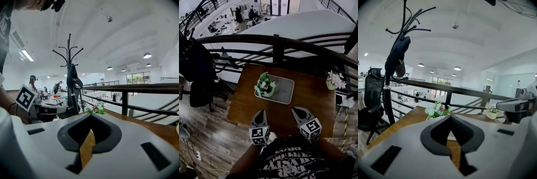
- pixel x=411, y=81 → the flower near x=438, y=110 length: 58.2 centimetres
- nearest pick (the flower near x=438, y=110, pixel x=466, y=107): the flower near x=438, y=110
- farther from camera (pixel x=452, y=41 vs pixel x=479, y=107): pixel x=452, y=41
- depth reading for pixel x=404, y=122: 28.2 centimetres
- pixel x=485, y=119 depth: 46.6 centimetres
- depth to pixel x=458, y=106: 66.5 centimetres
